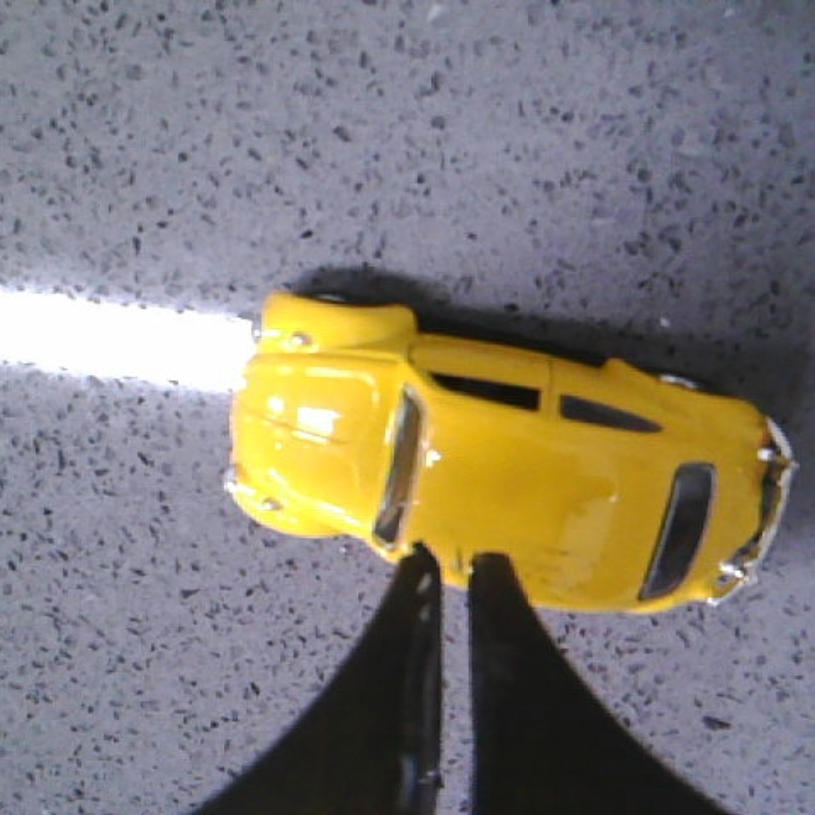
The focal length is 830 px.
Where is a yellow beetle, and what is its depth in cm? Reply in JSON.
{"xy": [630, 488], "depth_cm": 13.2}
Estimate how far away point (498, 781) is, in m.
0.082
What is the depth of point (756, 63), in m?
0.147
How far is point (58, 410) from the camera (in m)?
0.173
